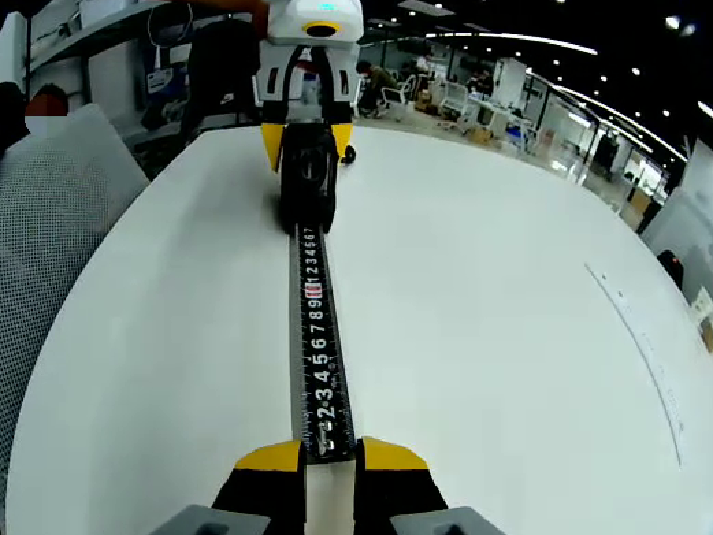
(1) Find the distance between the surface at (349, 320) and the camera.
Solution: 18.0 cm
(2) how far away is the surface at (349, 320) from the surface at (145, 475)
Solution: 15.1 cm
(3) Compare the depth of the surface at (145, 475) and the surface at (470, 324); which is closer to the camera?
Solution: The surface at (145, 475)
(4) Can you tell if the surface at (323, 307) is closer to the camera than the surface at (460, 292)? Return a boolean.
Solution: True
(5) Measure how much further back the surface at (293, 160) is relative to the surface at (455, 329).
Solution: 3.1 cm
(6) Can you measure the surface at (470, 324) to the surface at (323, 307)?
Solution: 10.4 cm
